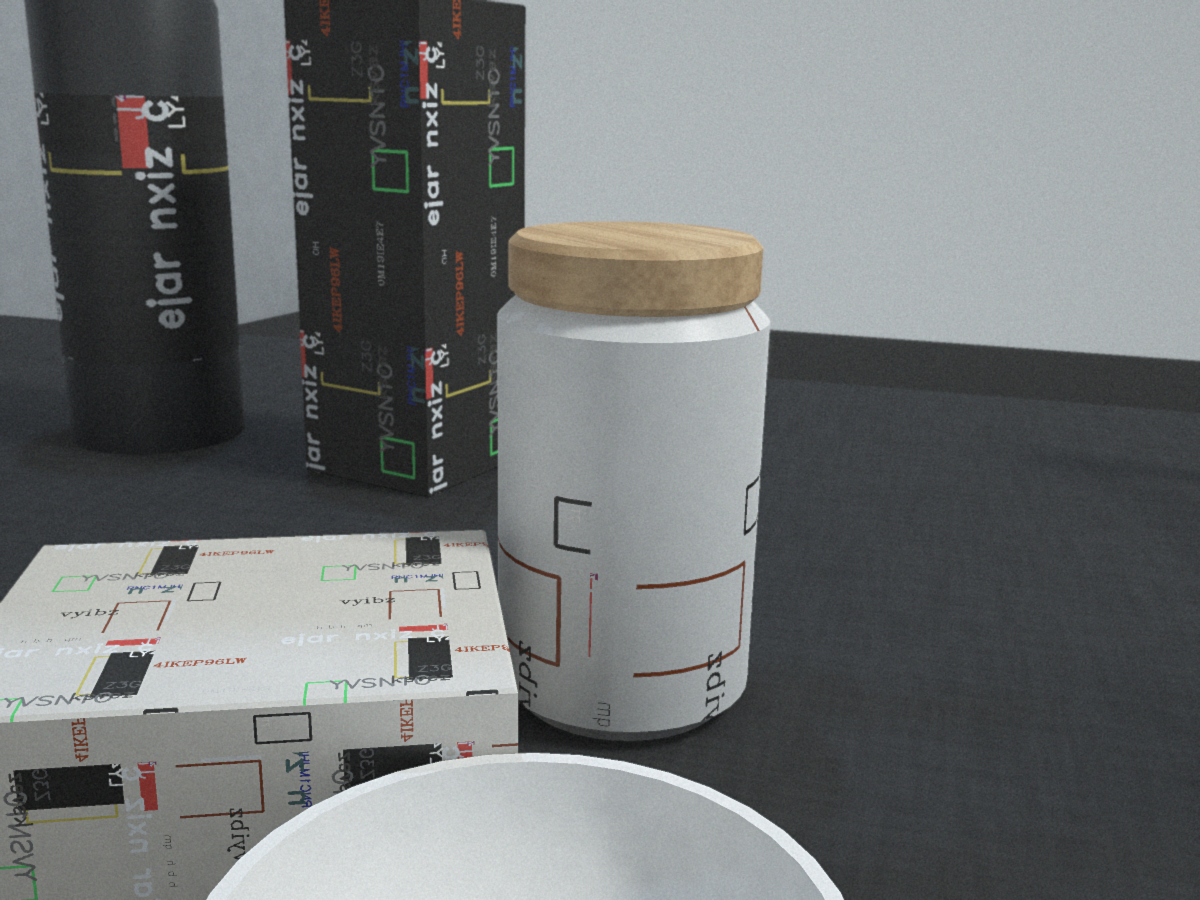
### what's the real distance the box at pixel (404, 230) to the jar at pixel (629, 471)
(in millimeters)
211 mm.

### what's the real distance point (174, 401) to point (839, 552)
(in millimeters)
291 mm.

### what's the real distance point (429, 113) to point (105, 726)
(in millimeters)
286 mm.

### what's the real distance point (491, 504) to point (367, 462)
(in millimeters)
57 mm.

